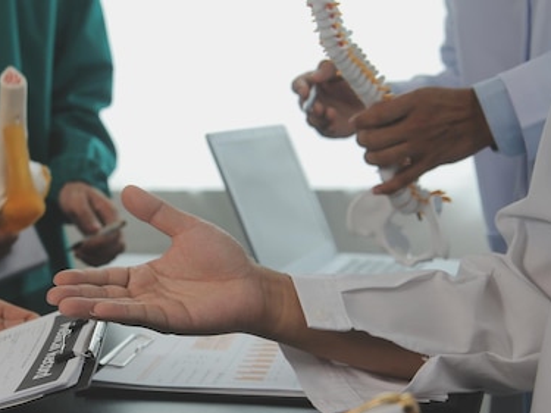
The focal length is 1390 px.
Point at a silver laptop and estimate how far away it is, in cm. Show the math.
Pixel: (287, 207)
Edge pixels: (207, 134), (454, 272)
Size in pixels = sqrt((454 - 207)**2 + (272 - 134)**2) = 283 px
Real size ~ 31.1 cm
Distance = focal length * real size / size in pixels = 1390 * 31.1 / 283 = 152.8 cm
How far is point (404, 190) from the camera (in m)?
1.271
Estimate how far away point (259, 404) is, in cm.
98.1
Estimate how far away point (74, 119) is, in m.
1.605
